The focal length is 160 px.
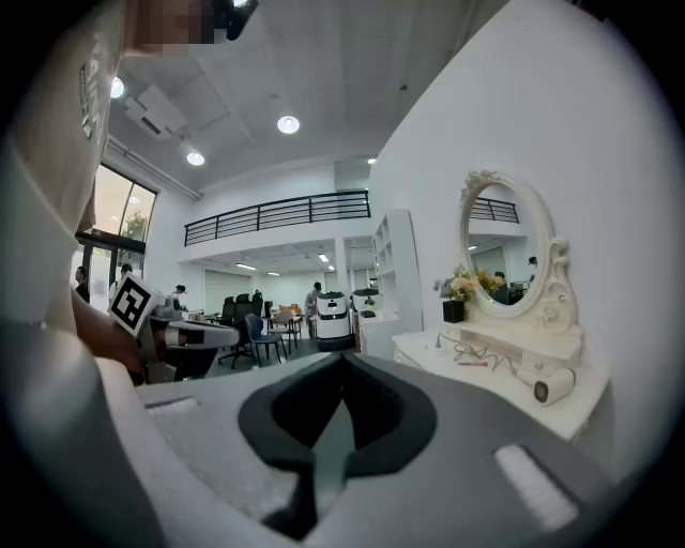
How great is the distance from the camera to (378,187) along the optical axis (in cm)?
298.8

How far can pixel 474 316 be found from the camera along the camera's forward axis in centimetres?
74.7

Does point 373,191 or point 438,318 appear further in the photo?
point 373,191

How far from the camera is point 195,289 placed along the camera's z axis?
4437 mm

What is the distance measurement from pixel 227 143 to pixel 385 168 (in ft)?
15.22

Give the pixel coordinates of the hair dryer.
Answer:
[551, 384]

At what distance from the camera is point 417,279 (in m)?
1.59

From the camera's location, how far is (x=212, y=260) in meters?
4.57

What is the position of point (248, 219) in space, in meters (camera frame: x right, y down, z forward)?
(-2.695, -1.500, 4.125)

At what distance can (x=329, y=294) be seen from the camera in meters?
3.05

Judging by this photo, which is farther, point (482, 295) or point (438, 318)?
point (438, 318)

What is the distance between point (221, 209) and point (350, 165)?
428.4 cm

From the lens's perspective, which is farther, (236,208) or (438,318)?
(236,208)

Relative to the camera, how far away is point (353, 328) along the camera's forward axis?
3.09 m

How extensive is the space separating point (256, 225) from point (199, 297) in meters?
3.47

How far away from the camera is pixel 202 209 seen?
14.035 feet

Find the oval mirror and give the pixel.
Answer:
(507,241)

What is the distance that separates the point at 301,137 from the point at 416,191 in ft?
13.54

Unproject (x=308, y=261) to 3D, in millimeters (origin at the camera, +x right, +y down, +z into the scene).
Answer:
(-1143, -354, 5300)
